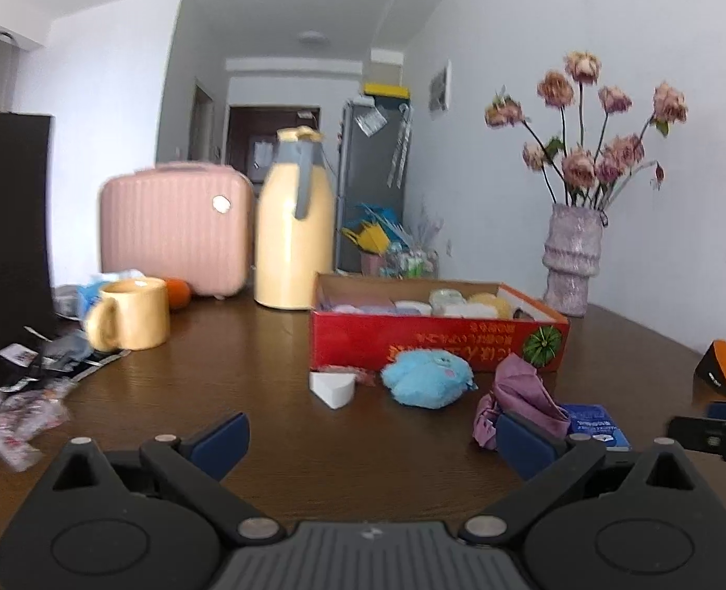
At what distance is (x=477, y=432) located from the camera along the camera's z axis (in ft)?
0.97

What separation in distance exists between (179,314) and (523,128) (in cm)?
138.5

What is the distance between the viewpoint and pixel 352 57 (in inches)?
155.39

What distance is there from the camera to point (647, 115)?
0.69m

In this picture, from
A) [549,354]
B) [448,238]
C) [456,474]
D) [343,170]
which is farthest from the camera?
[343,170]

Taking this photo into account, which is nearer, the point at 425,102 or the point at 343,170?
the point at 425,102

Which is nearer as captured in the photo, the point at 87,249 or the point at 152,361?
the point at 152,361

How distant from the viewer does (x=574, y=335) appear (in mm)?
628

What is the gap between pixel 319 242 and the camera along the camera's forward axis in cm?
65.1

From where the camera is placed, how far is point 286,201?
24.20 inches

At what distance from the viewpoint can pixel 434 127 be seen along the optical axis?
245.1 centimetres

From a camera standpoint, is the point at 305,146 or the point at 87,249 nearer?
the point at 305,146

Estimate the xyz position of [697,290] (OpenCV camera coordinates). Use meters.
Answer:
(0.691, -0.023, 0.587)

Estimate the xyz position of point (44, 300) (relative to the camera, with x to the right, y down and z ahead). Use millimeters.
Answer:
(-459, -1, 421)

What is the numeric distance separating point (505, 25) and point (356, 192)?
2.00 metres

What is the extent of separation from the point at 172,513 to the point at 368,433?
275 millimetres

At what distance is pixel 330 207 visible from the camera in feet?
2.17

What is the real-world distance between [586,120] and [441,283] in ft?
2.60

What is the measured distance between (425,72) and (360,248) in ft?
4.98

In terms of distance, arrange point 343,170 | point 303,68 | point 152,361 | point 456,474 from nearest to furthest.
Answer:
point 456,474 → point 152,361 → point 343,170 → point 303,68

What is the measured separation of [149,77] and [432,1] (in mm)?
2187

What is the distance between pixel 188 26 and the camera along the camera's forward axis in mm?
2467

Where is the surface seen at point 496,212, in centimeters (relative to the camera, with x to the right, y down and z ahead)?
(58.1, -36.4, 160.8)
